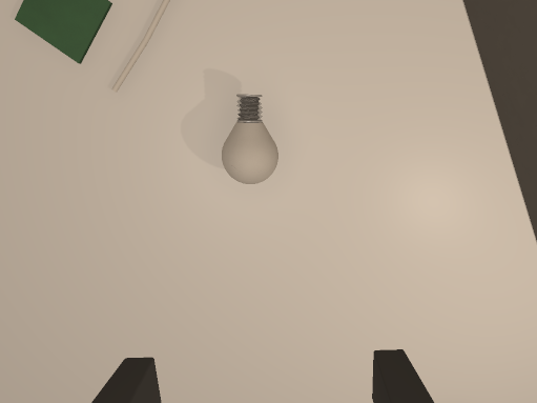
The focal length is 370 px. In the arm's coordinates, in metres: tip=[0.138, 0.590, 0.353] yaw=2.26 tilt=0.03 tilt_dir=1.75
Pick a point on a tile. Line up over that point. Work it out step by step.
Tile: at (63, 9)
Going straight down, the gripper lands at: (275, 170)
Gap right in the image ≈ -0.196 m
Gap up in the image ≈ 0.164 m
Image right, in the arm's axes = (cos(yaw), sin(yaw)) = (cos(2.26), sin(2.26)) = (-0.636, 0.772)
Image up, in the arm's axes = (-sin(yaw), cos(yaw)) = (-0.772, -0.636)
Move = gap right × image right + gap up × image up = -0.196 × (-0.636, 0.772) + 0.164 × (-0.772, -0.636) = (-0.002, -0.256) m
Target = tip + move = (0.138, 0.590) + (-0.002, -0.256) = (0.136, 0.334) m
Distance to move = √((-0.002)² + (-0.256)²) = 0.256 m
Lined up before moving (within 0.02 m)? 0.256 ≥ 0.02, so no
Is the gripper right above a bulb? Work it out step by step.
Bulb: at (249, 144)
Going straight down, the gripper lands at: (275, 170)
Gap right in the image ≈ -0.023 m
Gap up in the image ≈ 0.035 m
Image right, in the arm's axes = (cos(yaw), sin(yaw)) = (cos(2.26), sin(2.26)) = (-0.636, 0.772)
Image up, in the arm's axes = (-sin(yaw), cos(yaw)) = (-0.772, -0.636)
Move = gap right × image right + gap up × image up = -0.023 × (-0.636, 0.772) + 0.035 × (-0.772, -0.636) = (-0.012, -0.040) m
Target = tip + move = (0.138, 0.590) + (-0.012, -0.040) = (0.126, 0.550) m
Distance to move = √((-0.012)² + (-0.040)²) = 0.042 m
Lined up (within 0.02 m)? 0.042 ≥ 0.02, so no
